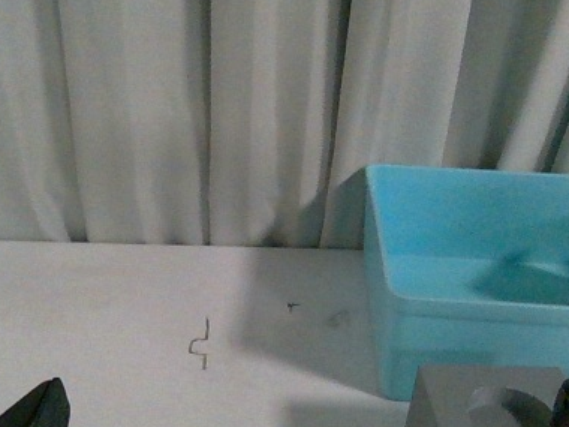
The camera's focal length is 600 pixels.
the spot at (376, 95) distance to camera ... 22 inches
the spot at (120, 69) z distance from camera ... 21 inches
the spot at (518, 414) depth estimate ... 14 inches
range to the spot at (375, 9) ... 21 inches
